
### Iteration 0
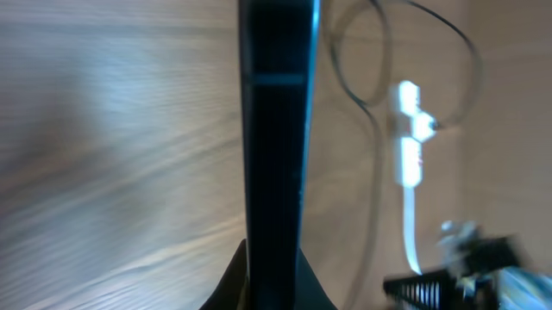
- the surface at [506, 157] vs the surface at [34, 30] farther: the surface at [506, 157]
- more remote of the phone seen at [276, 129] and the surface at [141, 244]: the surface at [141, 244]
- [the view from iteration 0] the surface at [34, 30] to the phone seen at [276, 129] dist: 25.5 cm
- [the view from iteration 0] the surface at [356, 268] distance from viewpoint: 52.0 cm

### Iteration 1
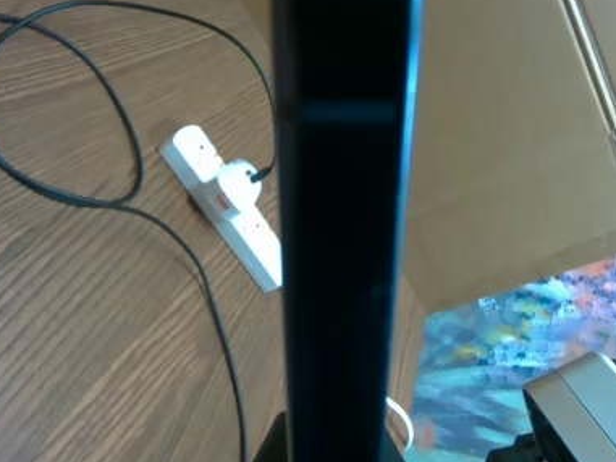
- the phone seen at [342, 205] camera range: 4.6 cm
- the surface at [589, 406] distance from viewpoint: 12.5 cm
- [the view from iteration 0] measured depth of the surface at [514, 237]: 79.2 cm
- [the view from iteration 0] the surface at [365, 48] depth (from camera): 47.3 cm

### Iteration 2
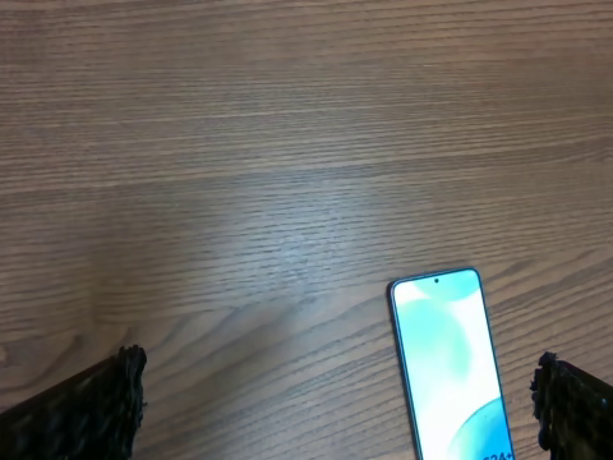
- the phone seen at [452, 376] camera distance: 29.9 cm
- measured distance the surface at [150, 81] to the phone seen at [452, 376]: 30.2 cm
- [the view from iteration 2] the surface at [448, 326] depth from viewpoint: 30.3 cm
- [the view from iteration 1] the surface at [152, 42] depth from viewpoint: 63.5 cm
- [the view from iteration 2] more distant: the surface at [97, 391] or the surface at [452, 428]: the surface at [452, 428]
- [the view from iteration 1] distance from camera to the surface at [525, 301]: 100.1 cm
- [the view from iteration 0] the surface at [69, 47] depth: 21.9 cm
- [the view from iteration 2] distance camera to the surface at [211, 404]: 27.5 cm
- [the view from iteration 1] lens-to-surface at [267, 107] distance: 80.7 cm
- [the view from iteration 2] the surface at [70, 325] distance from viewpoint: 26.7 cm
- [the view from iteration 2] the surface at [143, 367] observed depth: 26.8 cm
